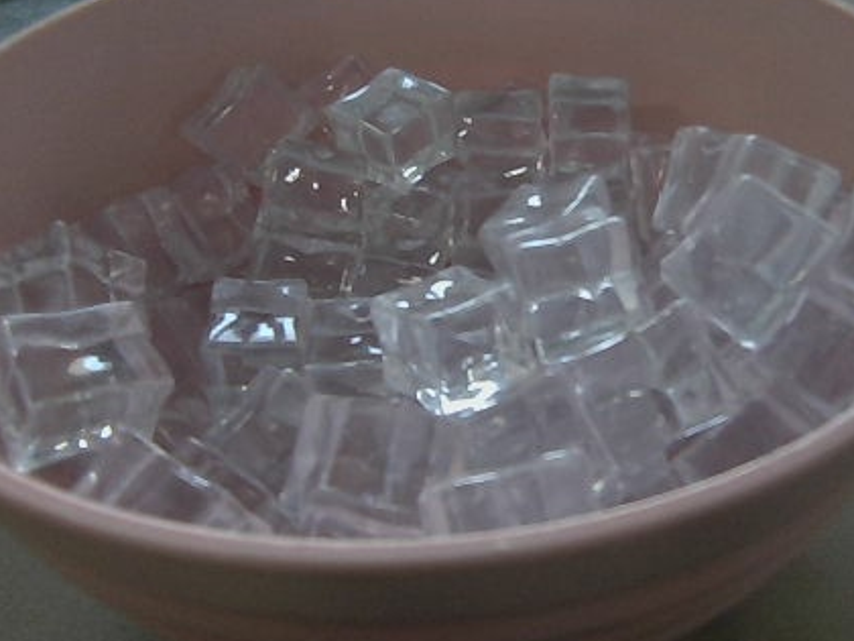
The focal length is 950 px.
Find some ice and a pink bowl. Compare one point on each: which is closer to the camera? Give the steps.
Ice: pixel (53, 393), depth ≈ 16.7 cm
Pink bowl: pixel (57, 125), depth ≈ 20.9 cm
Depths: 16.7 < 20.9
Answer: ice
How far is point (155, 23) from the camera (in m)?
0.23
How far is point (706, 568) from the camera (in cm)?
12.0
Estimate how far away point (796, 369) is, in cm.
15.5
